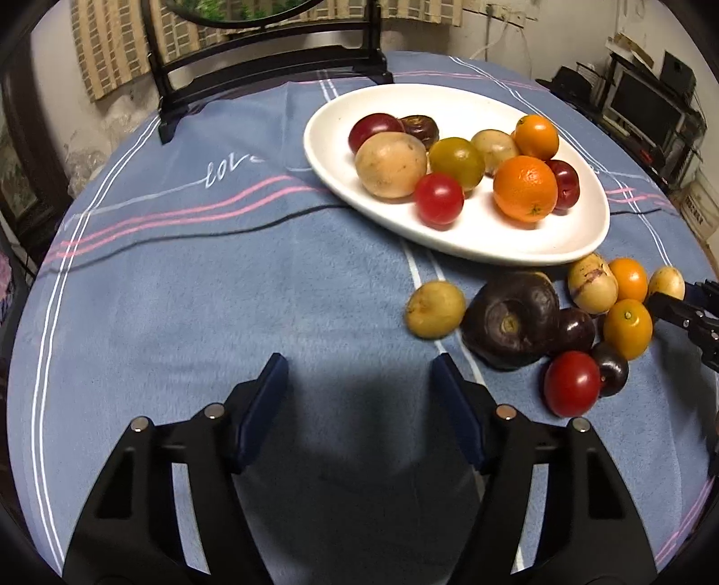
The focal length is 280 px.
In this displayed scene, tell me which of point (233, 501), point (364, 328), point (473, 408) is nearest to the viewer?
point (233, 501)

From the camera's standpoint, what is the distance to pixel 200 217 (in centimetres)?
17.6

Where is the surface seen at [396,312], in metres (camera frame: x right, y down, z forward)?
(0.019, 0.014, 0.138)

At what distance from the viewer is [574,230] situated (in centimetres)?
15.7

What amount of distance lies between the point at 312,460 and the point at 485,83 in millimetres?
542

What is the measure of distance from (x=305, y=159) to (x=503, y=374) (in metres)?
0.207

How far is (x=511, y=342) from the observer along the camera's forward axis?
10.6 centimetres

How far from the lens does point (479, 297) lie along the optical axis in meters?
0.121

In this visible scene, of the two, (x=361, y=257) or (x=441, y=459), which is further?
(x=361, y=257)

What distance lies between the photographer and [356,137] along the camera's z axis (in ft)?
0.562

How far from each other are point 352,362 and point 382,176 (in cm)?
10.4

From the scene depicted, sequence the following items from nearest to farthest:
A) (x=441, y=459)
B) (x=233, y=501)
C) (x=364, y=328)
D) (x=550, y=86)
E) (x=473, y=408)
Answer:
(x=233, y=501)
(x=473, y=408)
(x=441, y=459)
(x=364, y=328)
(x=550, y=86)

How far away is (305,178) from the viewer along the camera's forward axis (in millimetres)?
183

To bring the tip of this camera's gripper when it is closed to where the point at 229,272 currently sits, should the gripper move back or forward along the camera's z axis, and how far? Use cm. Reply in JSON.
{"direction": "forward", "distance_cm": 1.9}

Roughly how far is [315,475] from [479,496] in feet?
0.240

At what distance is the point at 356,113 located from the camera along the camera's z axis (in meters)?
0.228

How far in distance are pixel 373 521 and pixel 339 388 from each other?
6.4cm

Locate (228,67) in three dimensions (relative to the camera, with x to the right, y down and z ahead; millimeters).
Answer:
(-202, -336, 290)

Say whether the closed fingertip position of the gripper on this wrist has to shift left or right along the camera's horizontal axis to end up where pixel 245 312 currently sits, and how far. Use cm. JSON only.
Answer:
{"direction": "left", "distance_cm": 5.9}

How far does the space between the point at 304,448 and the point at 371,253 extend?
0.105 m

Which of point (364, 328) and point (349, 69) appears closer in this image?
point (364, 328)

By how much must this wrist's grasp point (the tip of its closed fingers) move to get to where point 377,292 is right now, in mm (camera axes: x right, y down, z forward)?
(10, -31, 13)

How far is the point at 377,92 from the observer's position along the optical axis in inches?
9.31

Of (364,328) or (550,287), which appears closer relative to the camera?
(550,287)

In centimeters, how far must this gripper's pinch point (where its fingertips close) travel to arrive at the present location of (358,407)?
2.6

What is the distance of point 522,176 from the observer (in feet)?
0.446

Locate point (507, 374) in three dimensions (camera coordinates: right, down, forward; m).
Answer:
(0.073, 0.044, 0.118)
